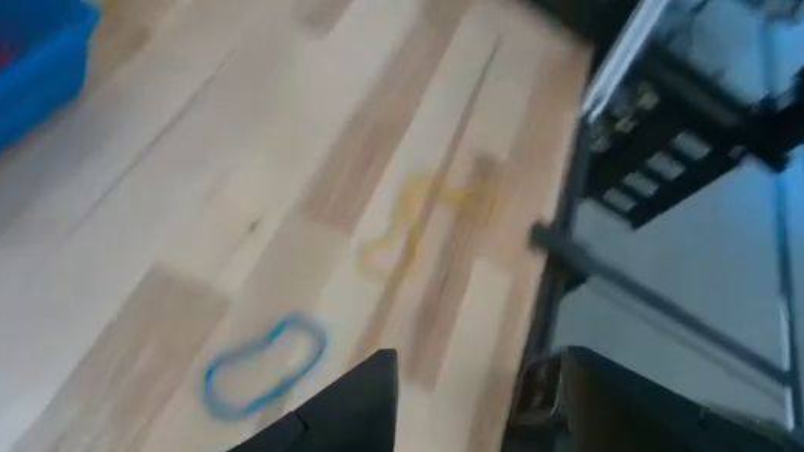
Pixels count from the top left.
1. Please state the horizontal and vertical adjustment that aligns the gripper's axis with the blue basket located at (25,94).
[A] left 218 mm, then down 59 mm
[B] left 218 mm, then up 59 mm
[C] right 218 mm, then down 59 mm
[D] right 218 mm, then up 59 mm
B
